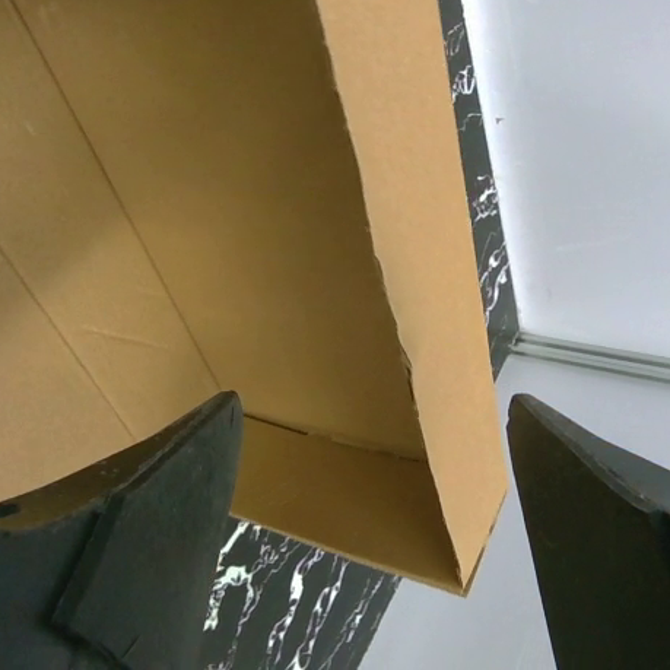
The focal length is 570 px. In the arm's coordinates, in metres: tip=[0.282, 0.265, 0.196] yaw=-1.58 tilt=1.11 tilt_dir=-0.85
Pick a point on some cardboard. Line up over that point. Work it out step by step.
Cardboard: pixel (186, 177)
Spot straight below the gripper: (26, 320)
Offset right in the picture ~ 0.043 m
Offset up in the picture ~ 0.059 m
Picture right, in the arm's axes = (cos(yaw), sin(yaw)) = (cos(-1.58), sin(-1.58)) = (-0.009, -1.000)
Picture up, in the arm's axes = (-sin(yaw), cos(yaw)) = (1.000, -0.009)
Move = offset right * picture right + offset up * picture up = 0.043 * (-0.009, -1.000) + 0.059 * (1.000, -0.009) = (0.059, -0.044) m
New position = tip + move = (0.282, 0.265) + (0.059, -0.044) = (0.341, 0.221) m
Length of the move = sqrt(0.059**2 + (-0.044)**2) = 0.074 m
Lined up before the move (within 0.02 m)? 0.074 >= 0.02, so no
